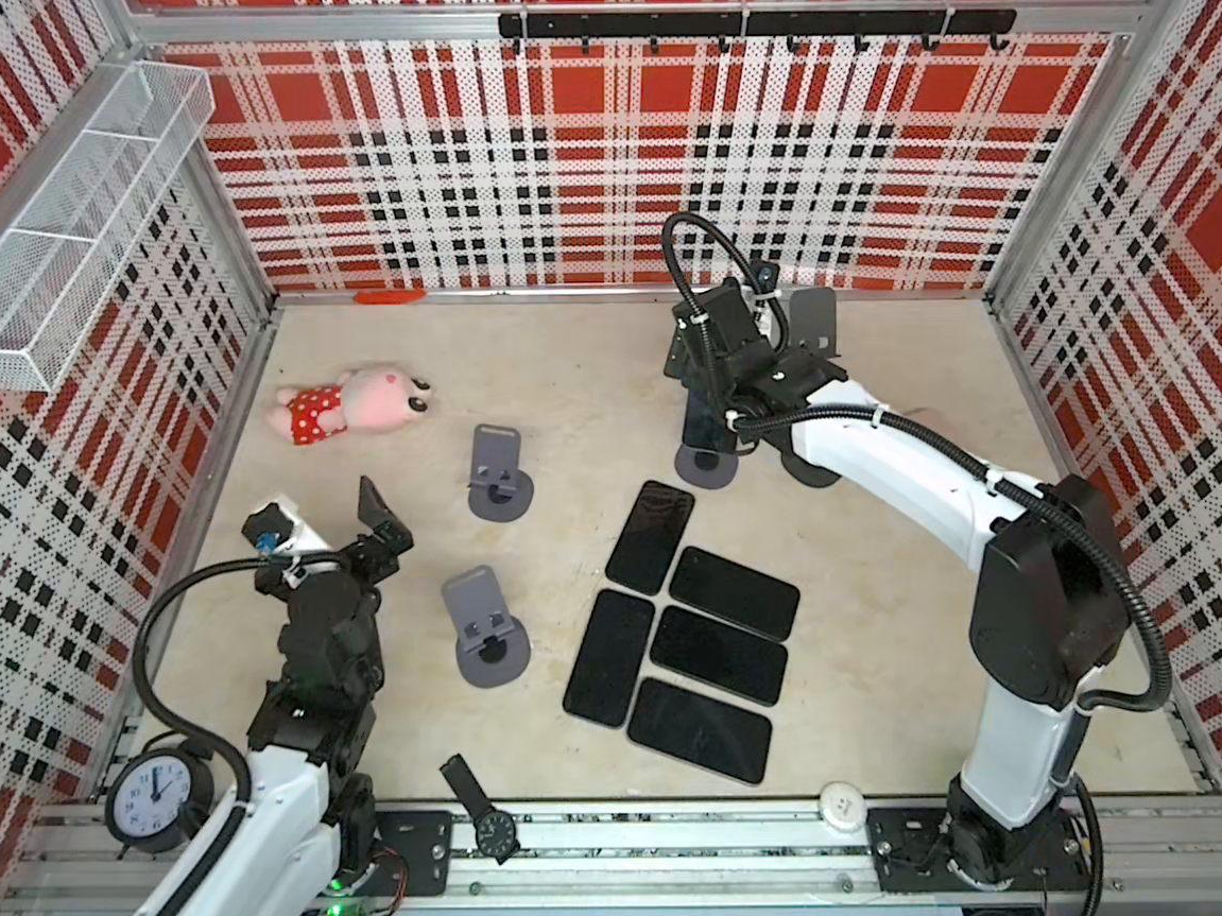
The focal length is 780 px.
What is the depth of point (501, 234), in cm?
121.1
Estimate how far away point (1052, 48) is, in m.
0.958
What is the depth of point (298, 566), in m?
0.673
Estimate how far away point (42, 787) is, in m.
0.781
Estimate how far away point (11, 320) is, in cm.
69.6
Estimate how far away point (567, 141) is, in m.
1.083
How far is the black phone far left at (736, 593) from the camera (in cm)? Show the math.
Opposite edges: (675, 570), (796, 616)
True size ≈ 15.2 cm
Apparent size = sqrt((796 - 675)^2 + (616 - 570)^2) = 129 px
Depth = focal length * true size / apparent size = 780 * 15.2 / 129 = 91.9 cm
